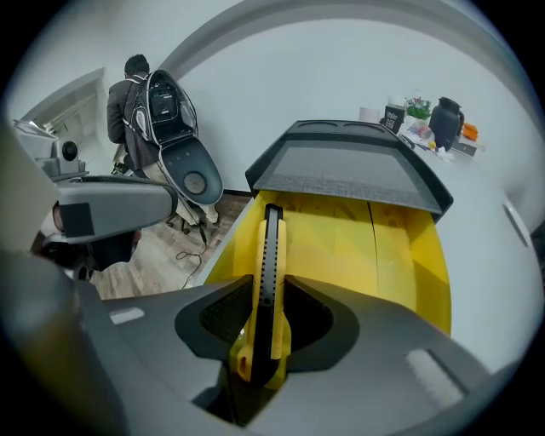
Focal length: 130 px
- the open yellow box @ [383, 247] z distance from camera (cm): 12.0
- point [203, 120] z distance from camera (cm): 91.9
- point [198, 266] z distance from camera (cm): 107.5
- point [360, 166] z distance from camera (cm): 13.6
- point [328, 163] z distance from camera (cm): 15.0
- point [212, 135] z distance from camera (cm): 102.2
